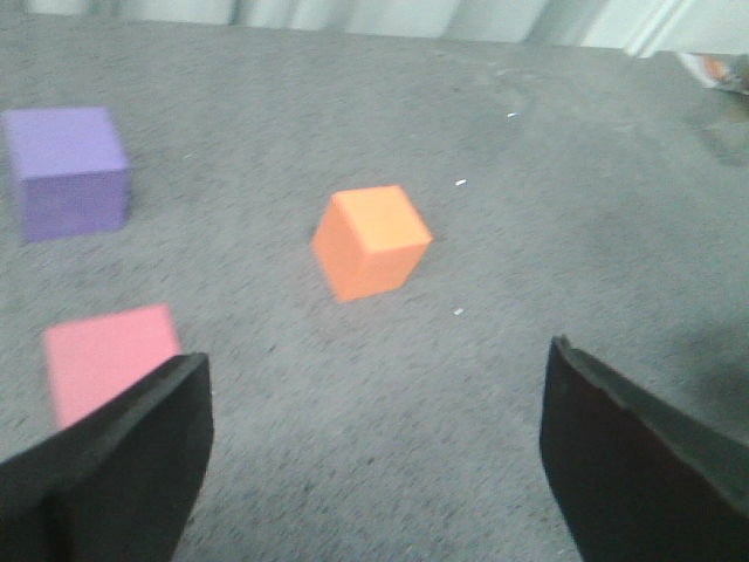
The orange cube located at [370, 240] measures 86 millimetres across.
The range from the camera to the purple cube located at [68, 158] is 363 millimetres.
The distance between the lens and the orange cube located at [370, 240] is 410 millimetres.
